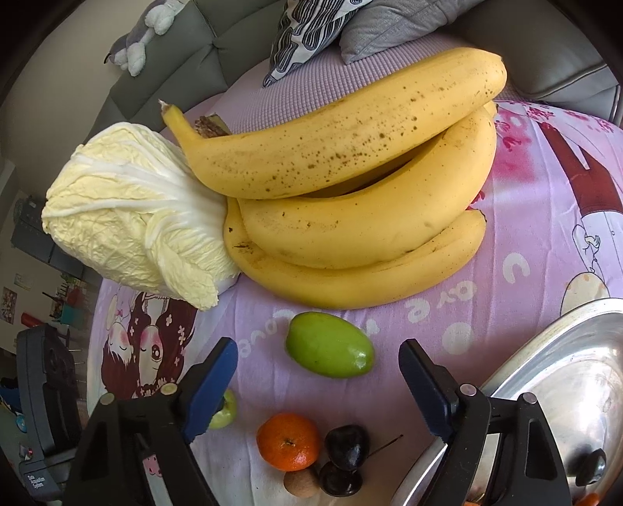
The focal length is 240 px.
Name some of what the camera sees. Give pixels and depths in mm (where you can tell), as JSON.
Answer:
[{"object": "tangerine", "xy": [289, 441], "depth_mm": 114}, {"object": "cartoon-printed sheet", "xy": [526, 241]}, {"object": "green fruit", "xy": [328, 345], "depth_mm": 126}, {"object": "metal tray", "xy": [545, 373]}]

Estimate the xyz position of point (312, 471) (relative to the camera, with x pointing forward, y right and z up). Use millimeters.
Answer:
(117, -2, -129)

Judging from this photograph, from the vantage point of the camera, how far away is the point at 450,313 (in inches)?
4.95

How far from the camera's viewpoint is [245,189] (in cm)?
10.4

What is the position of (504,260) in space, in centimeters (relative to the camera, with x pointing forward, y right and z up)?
(11.9, 12.2, 0.9)

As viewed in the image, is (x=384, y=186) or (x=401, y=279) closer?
(x=384, y=186)

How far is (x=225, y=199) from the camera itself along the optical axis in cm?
14.9

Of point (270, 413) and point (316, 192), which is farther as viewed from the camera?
point (270, 413)

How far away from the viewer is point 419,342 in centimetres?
12.8

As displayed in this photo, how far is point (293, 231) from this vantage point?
0.384ft

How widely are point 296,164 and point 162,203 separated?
73 mm

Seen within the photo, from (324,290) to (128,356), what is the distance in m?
0.336

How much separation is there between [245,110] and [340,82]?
0.190 metres

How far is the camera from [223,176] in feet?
0.329

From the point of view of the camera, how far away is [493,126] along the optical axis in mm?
88

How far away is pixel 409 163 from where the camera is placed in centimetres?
10.4

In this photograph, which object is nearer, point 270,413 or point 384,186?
point 384,186

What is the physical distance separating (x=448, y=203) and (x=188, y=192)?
138 millimetres
